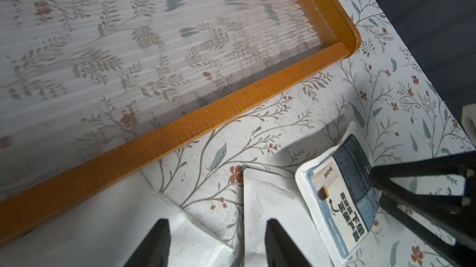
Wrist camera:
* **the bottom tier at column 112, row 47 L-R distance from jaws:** left by 9.3 centimeters
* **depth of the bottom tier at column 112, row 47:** 18.8 centimeters
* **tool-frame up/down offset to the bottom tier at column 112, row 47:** up by 5.1 centimeters
